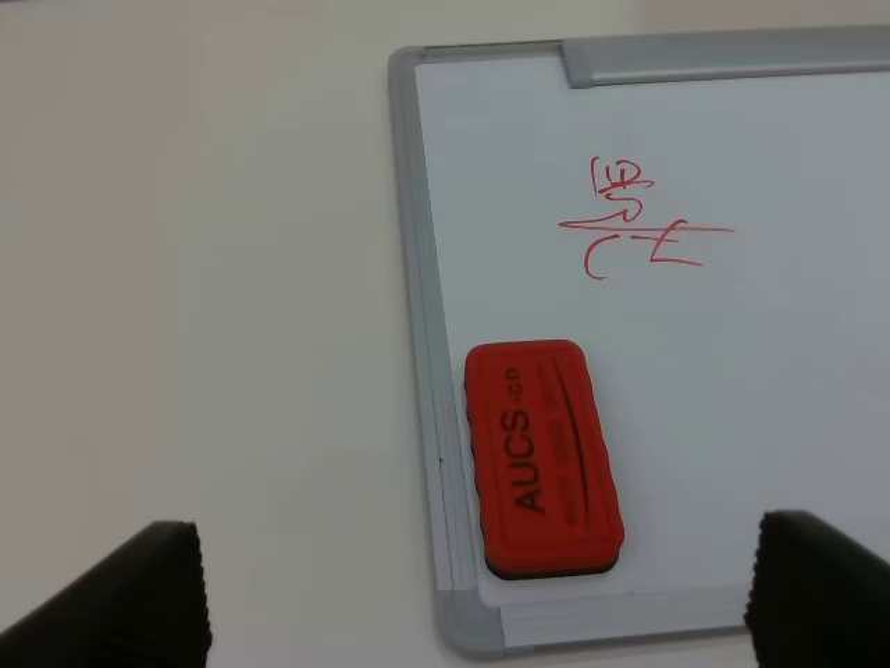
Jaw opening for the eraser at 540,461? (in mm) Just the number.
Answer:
59
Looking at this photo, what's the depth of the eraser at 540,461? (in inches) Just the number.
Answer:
14.6
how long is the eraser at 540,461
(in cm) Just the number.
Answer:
11.3
